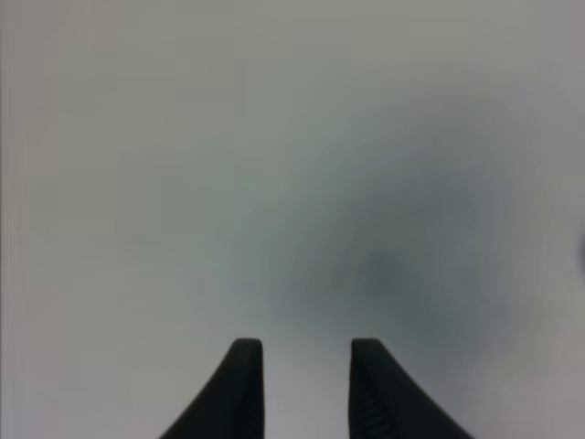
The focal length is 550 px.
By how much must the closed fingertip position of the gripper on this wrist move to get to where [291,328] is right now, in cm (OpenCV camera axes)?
(-0.7, 3.7, 22.6)

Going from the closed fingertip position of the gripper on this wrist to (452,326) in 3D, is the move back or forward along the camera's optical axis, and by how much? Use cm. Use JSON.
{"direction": "forward", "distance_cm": 20.9}

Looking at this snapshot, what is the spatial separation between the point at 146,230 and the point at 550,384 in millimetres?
269

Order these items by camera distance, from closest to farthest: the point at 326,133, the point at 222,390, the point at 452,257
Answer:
the point at 222,390 → the point at 452,257 → the point at 326,133

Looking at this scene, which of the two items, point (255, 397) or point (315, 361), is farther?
point (315, 361)

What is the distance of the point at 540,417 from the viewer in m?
0.32

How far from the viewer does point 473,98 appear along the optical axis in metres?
0.35

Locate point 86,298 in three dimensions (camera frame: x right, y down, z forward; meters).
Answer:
(-0.145, 0.052, 0.384)

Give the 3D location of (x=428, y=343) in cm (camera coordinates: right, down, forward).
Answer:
(7.8, 7.2, 33.3)

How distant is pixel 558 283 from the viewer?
12.82 inches

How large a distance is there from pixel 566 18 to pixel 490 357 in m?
0.21

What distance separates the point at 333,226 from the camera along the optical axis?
14.03 inches

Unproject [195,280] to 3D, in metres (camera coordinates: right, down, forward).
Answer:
(-0.068, 0.038, 0.368)

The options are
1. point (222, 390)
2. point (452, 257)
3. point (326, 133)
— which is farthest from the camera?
point (326, 133)

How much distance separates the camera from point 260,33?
0.39m

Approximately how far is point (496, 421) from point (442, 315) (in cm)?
6.5

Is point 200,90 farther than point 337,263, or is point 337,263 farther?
point 200,90

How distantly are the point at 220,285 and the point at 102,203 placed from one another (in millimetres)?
107

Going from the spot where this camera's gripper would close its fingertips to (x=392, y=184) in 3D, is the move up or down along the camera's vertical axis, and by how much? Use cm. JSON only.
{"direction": "up", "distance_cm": 5.5}

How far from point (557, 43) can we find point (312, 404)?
0.885ft

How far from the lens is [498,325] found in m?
0.33

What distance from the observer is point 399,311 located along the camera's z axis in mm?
339

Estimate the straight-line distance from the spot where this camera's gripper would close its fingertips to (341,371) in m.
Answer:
0.23

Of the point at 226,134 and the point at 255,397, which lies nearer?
the point at 255,397

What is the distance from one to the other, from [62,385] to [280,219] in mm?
185

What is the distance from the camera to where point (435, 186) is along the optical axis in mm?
348

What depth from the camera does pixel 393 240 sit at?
34.7 cm
